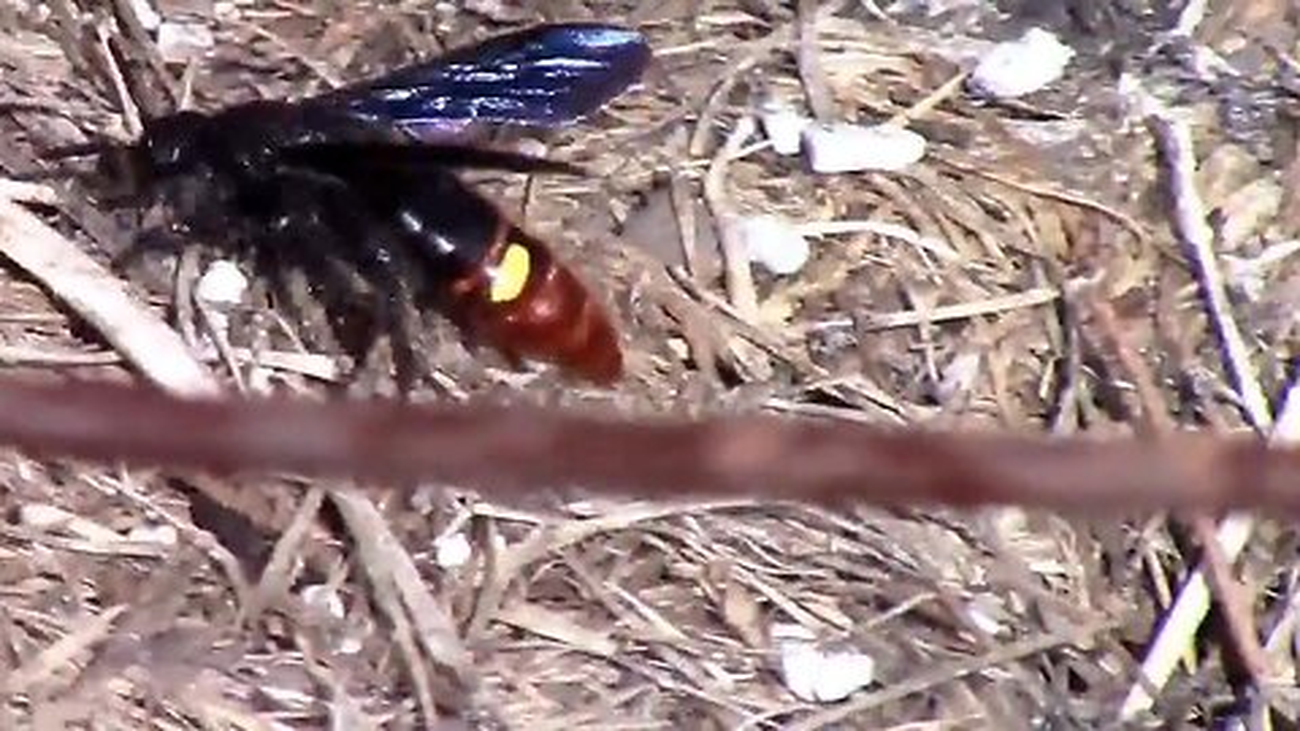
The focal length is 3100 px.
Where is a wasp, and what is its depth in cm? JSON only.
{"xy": [418, 182], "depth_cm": 10.5}
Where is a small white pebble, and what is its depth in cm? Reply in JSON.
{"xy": [862, 147], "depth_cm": 11.0}
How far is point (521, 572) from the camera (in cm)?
10.3
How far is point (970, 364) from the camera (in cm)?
10.7
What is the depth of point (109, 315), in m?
0.105
